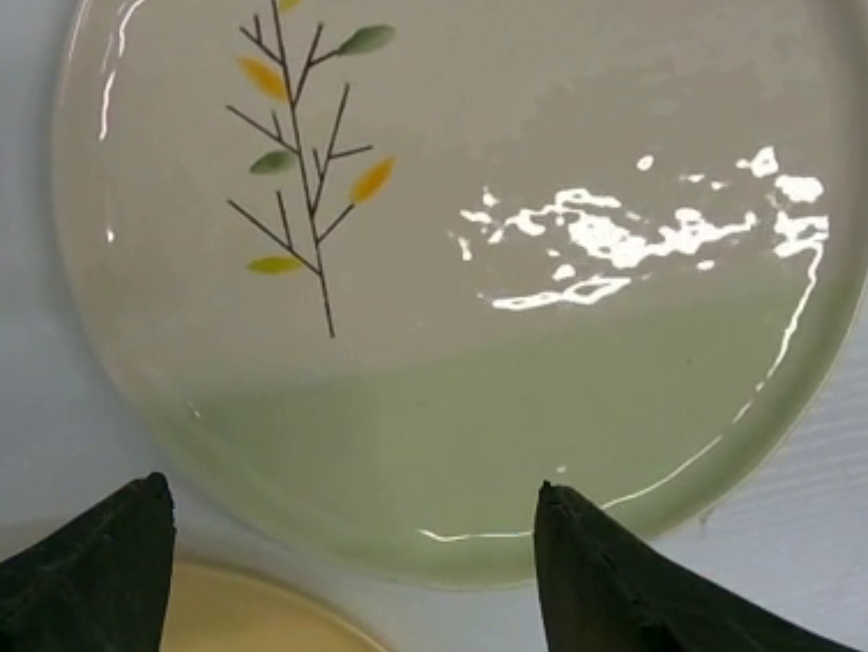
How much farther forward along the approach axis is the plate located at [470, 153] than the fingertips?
Approximately 0.111 meters.
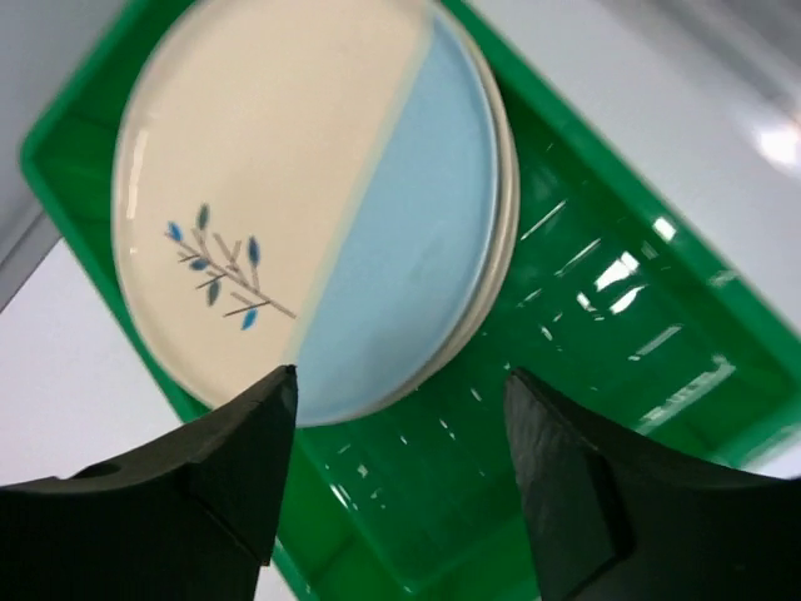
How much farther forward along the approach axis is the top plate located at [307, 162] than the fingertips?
Approximately 0.138 meters.
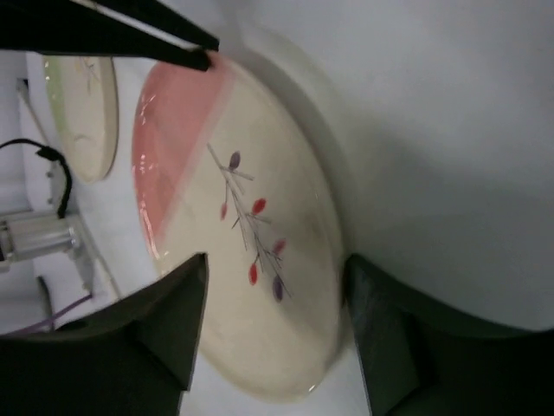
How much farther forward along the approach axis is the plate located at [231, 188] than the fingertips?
Approximately 0.053 meters.
